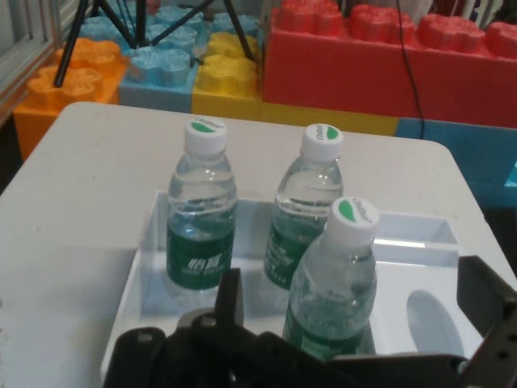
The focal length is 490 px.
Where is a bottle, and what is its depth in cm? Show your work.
Pixel: (334, 279)
Edge pixels: (297, 268), (375, 287)
Size in the image = sqrt((375 - 297)^2 + (287 - 268)^2) = 80 px
Actual size ≈ 5.5 cm
Depth = focal length * actual size / size in the image = 490 * 5.5 / 80 = 33.7 cm
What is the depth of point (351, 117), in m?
1.057
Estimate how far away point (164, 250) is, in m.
0.519
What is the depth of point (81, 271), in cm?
48.8
